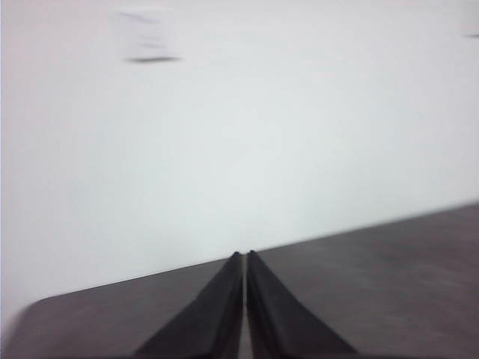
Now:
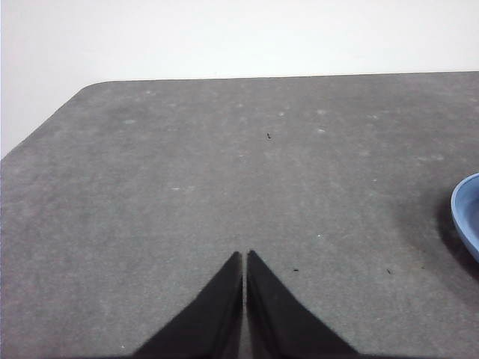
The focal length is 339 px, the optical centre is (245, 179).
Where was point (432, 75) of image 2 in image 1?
[315, 241]
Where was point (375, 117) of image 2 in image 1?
hidden
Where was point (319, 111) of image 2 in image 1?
hidden
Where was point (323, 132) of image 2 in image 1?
hidden
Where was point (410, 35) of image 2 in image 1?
[291, 216]
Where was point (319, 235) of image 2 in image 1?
out of view
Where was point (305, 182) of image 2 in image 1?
out of view
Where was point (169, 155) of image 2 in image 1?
out of view
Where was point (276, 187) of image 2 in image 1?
out of view
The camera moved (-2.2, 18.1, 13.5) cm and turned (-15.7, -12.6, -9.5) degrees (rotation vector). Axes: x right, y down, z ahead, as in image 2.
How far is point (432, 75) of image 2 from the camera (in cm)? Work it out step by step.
In image 1: (315, 241)
Lens distortion: small
With the camera's turn undone = (315, 241) rotated by (15.7, 12.6, 9.5) degrees = (392, 166)
Shift in y = 166 - 75 = 91 px
Pixels from centre = 166 - 179 = -13 px
Depth = (focal length * move down - pixels from centre * move ahead) / shift = (339 * 18.1 - (-13) * 13.5) / 91 = (6135.9 - (-175.5)) / 91 = 6311.4 / 91 = 69.4 cm
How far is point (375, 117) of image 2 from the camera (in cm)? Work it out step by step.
In image 1: hidden, so can't triangulate
Estimated depth ~ 52.5 cm
